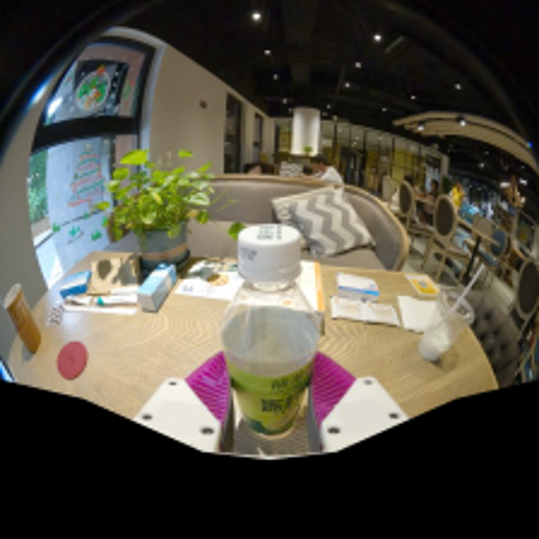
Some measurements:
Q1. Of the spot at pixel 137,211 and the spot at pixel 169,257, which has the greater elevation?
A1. The spot at pixel 137,211.

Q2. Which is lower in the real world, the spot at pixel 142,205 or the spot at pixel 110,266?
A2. The spot at pixel 110,266.

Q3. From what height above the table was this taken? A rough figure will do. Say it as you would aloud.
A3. Twenty-six centimetres.

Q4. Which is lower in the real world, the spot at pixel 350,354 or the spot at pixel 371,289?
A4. The spot at pixel 350,354.

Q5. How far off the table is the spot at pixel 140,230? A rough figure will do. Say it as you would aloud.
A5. Twelve centimetres.

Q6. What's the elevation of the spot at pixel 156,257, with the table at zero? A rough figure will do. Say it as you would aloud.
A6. Five centimetres.

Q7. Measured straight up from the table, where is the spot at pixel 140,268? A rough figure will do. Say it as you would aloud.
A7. Two centimetres.

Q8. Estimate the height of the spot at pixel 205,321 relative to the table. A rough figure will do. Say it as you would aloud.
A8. Zero centimetres.

